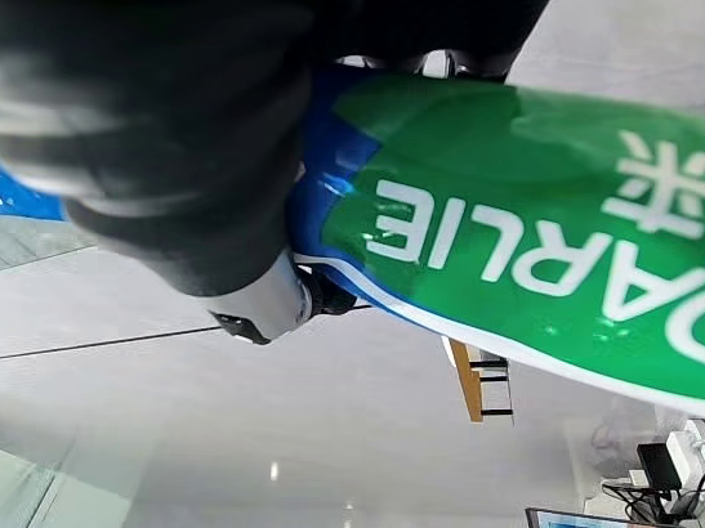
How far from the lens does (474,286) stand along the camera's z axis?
0.285ft

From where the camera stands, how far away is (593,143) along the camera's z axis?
3.34 inches

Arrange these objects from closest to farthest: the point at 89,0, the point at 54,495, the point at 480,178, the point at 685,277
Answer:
the point at 89,0, the point at 685,277, the point at 480,178, the point at 54,495

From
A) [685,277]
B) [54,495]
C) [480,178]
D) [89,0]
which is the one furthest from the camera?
[54,495]

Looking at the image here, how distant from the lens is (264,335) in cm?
11.0

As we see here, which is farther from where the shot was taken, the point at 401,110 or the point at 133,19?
the point at 401,110

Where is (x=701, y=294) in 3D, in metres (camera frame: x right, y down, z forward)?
(0.059, 0.005, 0.069)

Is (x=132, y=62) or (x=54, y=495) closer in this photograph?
(x=132, y=62)

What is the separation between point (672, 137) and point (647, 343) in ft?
0.130

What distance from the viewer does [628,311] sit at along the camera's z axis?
2.97 inches

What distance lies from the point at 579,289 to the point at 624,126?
33mm

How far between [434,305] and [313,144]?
0.046 metres

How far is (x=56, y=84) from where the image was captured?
4.9 cm

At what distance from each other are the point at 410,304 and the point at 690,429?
80.6cm

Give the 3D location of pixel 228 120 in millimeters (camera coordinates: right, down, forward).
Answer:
(-19, -22, 62)

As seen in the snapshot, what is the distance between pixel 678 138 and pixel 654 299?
0.032 metres

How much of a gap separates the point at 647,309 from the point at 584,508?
1149 millimetres

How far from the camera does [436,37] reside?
9.5 centimetres

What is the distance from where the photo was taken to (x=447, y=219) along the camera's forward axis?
0.091m

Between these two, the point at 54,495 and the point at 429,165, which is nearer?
the point at 429,165

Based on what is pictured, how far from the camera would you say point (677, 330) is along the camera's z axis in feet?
0.237

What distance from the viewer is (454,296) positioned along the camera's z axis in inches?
3.53

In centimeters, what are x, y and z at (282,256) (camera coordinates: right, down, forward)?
(-1.7, -0.2, 9.9)
